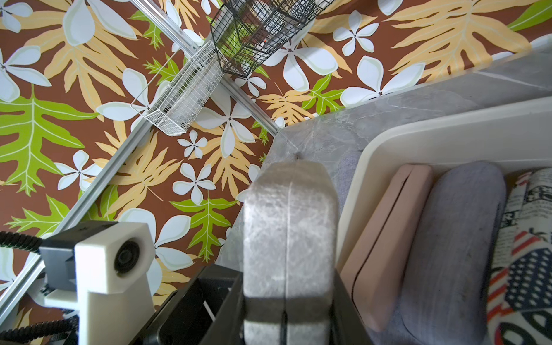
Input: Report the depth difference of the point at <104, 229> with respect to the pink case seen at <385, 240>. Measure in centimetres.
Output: -5.8
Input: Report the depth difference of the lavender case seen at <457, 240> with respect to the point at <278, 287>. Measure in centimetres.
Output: 8.4
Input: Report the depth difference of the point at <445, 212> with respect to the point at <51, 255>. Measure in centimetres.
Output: 7.5
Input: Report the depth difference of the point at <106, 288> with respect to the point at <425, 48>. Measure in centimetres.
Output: -30.9
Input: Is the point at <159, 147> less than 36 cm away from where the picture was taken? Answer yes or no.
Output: No
